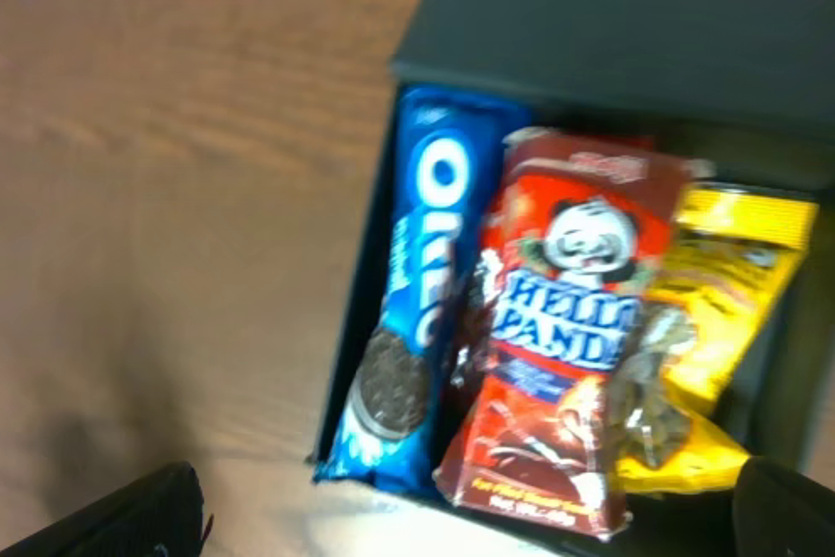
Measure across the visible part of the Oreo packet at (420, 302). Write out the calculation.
Actual size ≈ 17.3 cm
Edge pixels: (378, 487), (468, 94)
Size in pixels = √((468 − 378)² + (487 − 94)²) = 403 px
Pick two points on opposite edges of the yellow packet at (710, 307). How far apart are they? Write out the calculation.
Actual size ≈ 10.3 cm
Edge pixels: (672, 396), (759, 194)
Size in pixels = √((759 − 672)² + (396 − 194)²) = 220 px
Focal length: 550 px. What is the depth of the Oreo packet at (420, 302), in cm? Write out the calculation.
Depth = focal length × actual size / size in pixels = 550 × 17.3 / 403 = 23.6 cm
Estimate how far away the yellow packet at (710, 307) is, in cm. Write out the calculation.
Depth = focal length × actual size / size in pixels = 550 × 10.3 / 220 = 25.8 cm
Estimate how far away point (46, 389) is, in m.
0.391
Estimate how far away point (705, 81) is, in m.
0.206
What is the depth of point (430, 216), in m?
0.226
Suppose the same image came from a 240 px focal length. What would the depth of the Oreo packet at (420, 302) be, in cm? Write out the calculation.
Depth = focal length × actual size / size in pixels = 240 × 17.3 / 403 = 10.3 cm
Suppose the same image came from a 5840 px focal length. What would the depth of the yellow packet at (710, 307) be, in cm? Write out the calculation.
Depth = focal length × actual size / size in pixels = 5840 × 10.3 / 220 = 273.4 cm
